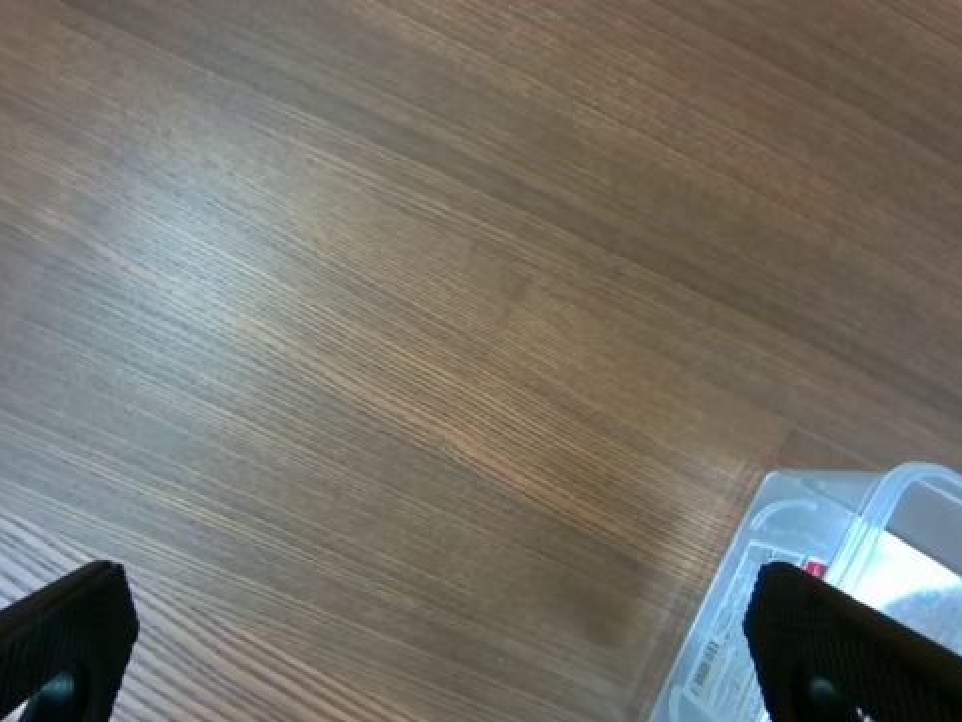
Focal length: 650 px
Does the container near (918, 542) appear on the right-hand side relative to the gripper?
yes
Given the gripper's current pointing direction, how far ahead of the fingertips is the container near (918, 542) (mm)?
About 205 mm.
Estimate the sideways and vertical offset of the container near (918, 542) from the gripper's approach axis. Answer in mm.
Right by 260 mm, down by 172 mm.
